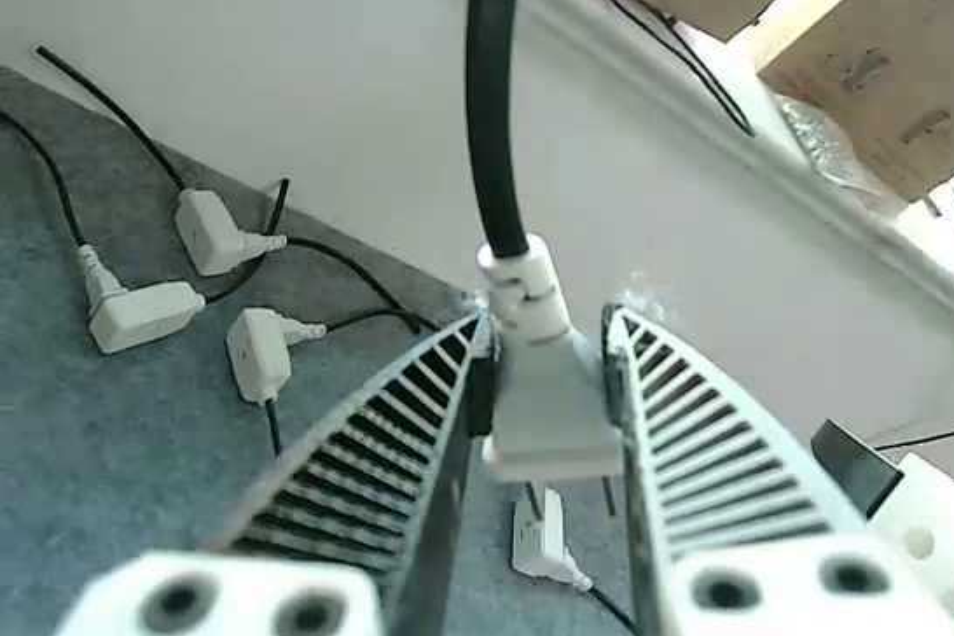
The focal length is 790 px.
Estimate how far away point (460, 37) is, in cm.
49.3
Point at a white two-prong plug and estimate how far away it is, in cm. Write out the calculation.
Pixel: (257, 339)
Endpoints: (234, 323), (291, 367)
Span in the image = sqrt((291 - 234)^2 + (367 - 323)^2) = 72 px
Actual span ≈ 4.1 cm
Distance = focal length * actual span / span in the image = 790 * 4.1 / 72 = 45.0 cm
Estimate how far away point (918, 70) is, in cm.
54.4
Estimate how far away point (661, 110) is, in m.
0.521
